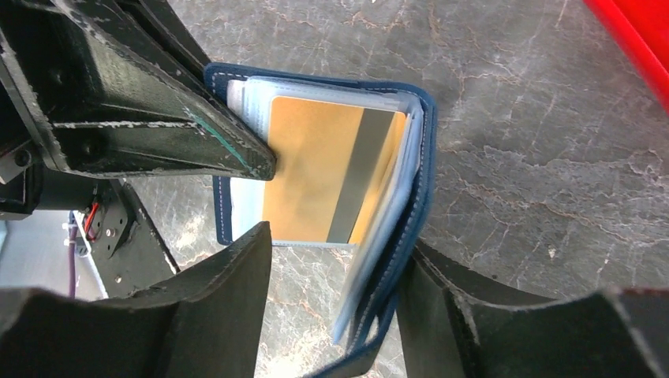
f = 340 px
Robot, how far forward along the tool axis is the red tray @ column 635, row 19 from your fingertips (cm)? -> 5 centimeters along the approach axis.
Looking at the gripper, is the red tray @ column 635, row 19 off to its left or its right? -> Right.
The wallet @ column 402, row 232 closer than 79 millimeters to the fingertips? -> yes
